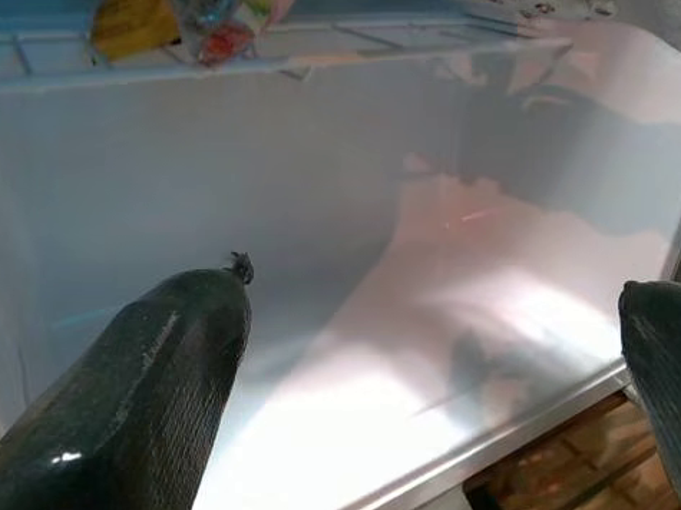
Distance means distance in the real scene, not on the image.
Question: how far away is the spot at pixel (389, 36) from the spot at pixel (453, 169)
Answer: about 5.6 inches

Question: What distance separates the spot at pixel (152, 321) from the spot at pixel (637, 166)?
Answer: about 13.6 inches

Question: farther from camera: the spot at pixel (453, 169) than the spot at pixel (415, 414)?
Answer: yes

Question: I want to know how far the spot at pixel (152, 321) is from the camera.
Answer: about 3.0 inches

